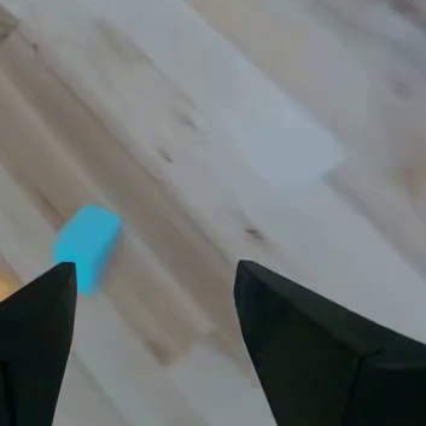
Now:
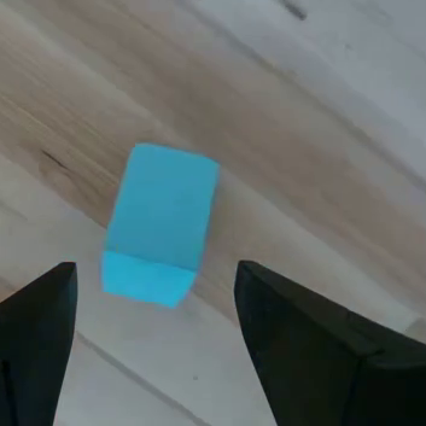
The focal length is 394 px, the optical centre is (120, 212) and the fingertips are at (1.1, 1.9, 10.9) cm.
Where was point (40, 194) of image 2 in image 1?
[38, 219]
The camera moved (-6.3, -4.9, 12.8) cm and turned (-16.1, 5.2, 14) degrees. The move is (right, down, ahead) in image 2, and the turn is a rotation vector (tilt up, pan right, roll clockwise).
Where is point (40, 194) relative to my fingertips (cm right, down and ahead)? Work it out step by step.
In image 1: (38, 219)
Lens distortion: small
Without the rotation = (38, 219) rotated by (16.1, -5.2, -14) degrees = (-12, 131)
Shift in y = 131 - 194 = -63 px
Pixels from centre = 131 - 212 = -81 px
Depth = (focal length * move down - pixels from centre * move ahead) / shift = (394 * (-4.9) - (-81) * 12.8) / (-63) = (-1930.6 - (-1036.8)) / (-63) = -893.8 / (-63) = 14.2 cm
Right of the camera = (x - centre x) * depth / focal length = (40 - 120) * 14.2 / 394 = -2.9 cm
Down from the camera = (y - centre y) * depth / focal length = (194 - 212) * 14.2 / 394 = -0.6 cm
From the fingertips = (right, down, depth) - fingertips = (-2.9, -0.6, 14.2) - (1.1, 1.9, 10.9) = (-4.0, -2.5, 3.3) cm
Would the fingertips close on that exact spot? no
